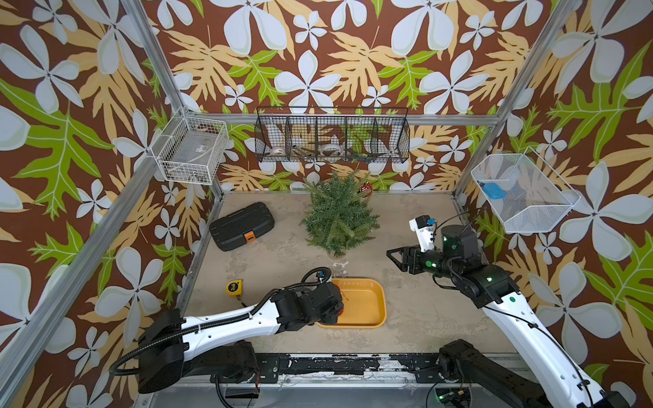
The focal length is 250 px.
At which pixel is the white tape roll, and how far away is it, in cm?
(332, 149), 100.2 cm
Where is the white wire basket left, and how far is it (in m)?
(189, 150), 0.872 m
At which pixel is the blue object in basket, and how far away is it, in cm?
(495, 191), 87.0 cm
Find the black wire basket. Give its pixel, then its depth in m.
(288, 133), 0.981 m
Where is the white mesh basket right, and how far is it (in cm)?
(535, 200), 79.5 cm
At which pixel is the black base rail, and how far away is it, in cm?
(283, 367), 75.5 cm
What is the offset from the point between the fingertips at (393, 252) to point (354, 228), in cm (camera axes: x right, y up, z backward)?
-10.0, 6.4, -9.7
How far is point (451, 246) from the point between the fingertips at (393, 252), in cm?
20.0
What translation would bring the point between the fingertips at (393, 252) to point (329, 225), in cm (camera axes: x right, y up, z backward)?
-18.5, 7.6, -4.9
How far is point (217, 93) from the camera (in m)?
0.888
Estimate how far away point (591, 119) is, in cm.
62.7
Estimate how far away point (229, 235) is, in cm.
100.0
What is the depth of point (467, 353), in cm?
64.1
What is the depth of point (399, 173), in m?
1.195
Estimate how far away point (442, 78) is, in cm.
84.7
